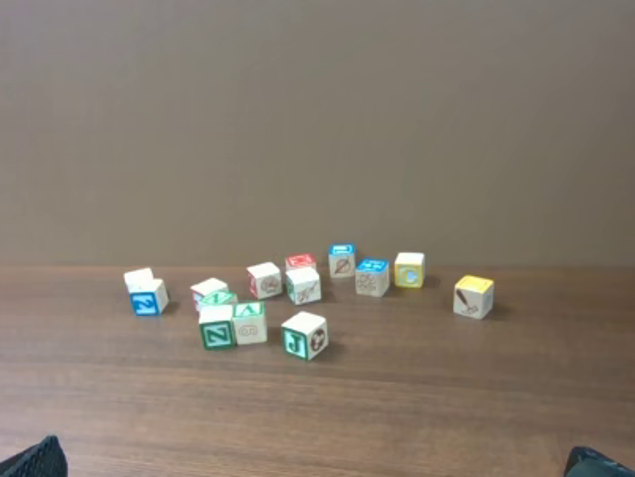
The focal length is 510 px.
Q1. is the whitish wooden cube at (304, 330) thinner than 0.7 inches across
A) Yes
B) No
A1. B)

